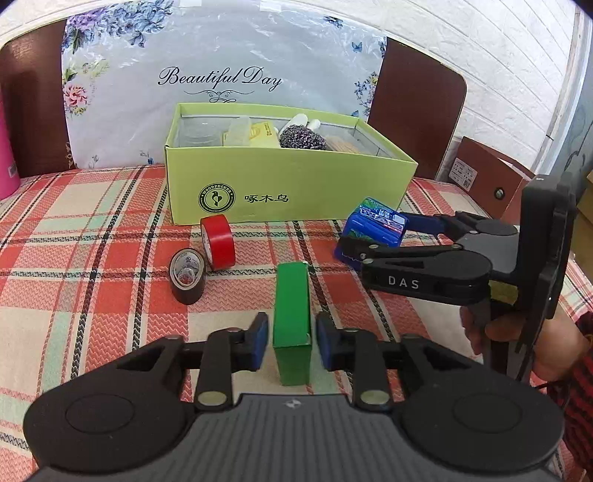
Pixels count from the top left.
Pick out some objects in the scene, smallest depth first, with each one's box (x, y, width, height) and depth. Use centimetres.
black tape roll: [169, 248, 36, 57]; 20.6 cm
red tape roll: [201, 214, 35, 57]; 21.1 cm
green box: [165, 103, 252, 122]; 25.4 cm
floral plastic sheet: [62, 0, 324, 168]; 25.9 cm
black mesh ball: [279, 125, 48, 25]; 28.7 cm
yellow package: [222, 121, 58, 27]; 31.3 cm
brown cardboard box: [449, 137, 85, 87]; 41.9 cm

